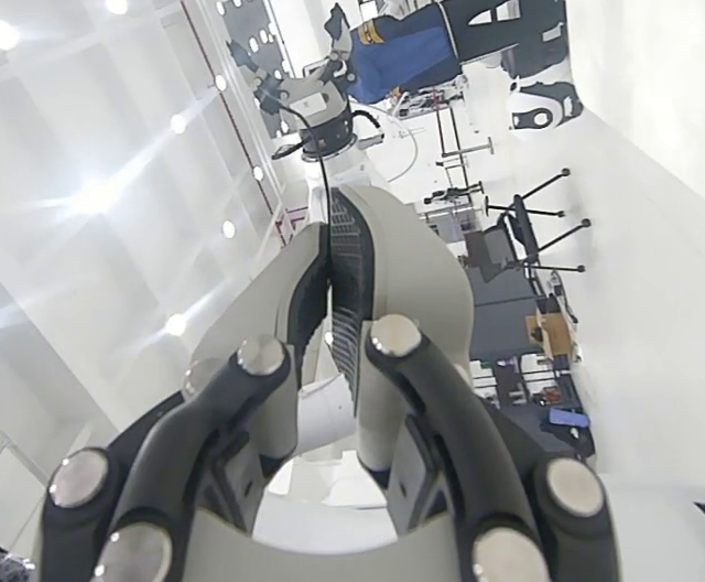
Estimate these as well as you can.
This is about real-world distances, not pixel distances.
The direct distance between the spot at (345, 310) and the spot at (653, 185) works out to 2.5 m.
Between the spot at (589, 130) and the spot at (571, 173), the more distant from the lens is the spot at (571, 173).
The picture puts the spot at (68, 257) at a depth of 5.2 m.
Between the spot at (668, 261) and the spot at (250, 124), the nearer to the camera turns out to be the spot at (668, 261).
